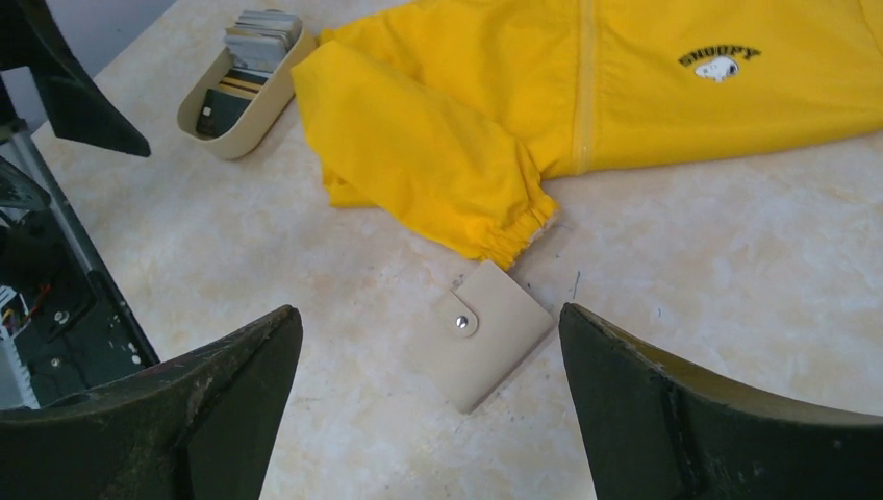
Compute the distance between the fingertips and the card holder located at (488, 325). I need it in mm.

roughly 218 mm

How far apart sideways are the gripper tips and the yellow garment located at (470, 98), and in what direction, in mm?

right 32 mm

How far forward must the end effector still travel before its fingertips come level with the yellow garment located at (470, 98), in mm?

roughly 317 mm

